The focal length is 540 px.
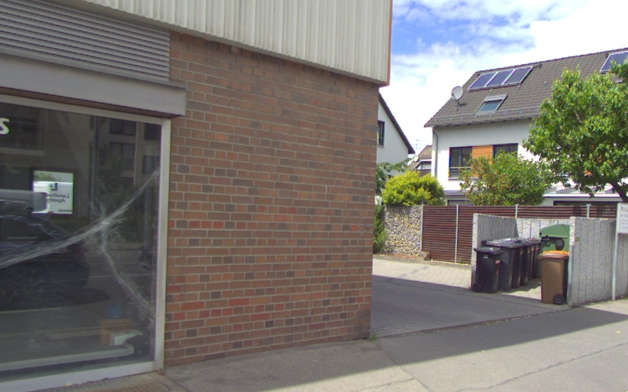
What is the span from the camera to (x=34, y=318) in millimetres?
6742

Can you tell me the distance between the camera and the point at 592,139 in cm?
1395

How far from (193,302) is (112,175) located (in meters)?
1.35

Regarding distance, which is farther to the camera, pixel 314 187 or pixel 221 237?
pixel 314 187

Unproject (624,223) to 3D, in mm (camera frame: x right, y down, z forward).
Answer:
(6208, 528, 10560)

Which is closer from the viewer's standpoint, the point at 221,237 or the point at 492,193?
the point at 221,237

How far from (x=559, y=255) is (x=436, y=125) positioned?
2178 centimetres

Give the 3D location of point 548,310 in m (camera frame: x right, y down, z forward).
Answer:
(3.94, 1.86, 8.89)

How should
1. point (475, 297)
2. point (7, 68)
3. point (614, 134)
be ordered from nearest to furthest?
1. point (7, 68)
2. point (475, 297)
3. point (614, 134)

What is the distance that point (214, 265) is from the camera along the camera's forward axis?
5278mm

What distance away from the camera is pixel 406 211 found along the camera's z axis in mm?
19279

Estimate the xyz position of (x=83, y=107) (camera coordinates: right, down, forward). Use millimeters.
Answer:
(-1896, -698, 4584)

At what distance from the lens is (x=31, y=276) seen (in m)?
10.7

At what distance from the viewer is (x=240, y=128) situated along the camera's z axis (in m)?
5.46

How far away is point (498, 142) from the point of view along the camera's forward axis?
2842 cm

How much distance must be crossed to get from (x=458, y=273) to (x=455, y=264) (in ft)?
7.98

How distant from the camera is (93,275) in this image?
11301 millimetres

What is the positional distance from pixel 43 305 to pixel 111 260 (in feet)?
11.9

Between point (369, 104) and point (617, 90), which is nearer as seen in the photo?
point (369, 104)

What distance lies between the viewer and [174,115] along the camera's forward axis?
5.00m

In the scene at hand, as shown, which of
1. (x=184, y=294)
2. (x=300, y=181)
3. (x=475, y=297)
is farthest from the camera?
(x=475, y=297)

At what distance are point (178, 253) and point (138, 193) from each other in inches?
25.3

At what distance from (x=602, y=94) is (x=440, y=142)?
53.2 feet
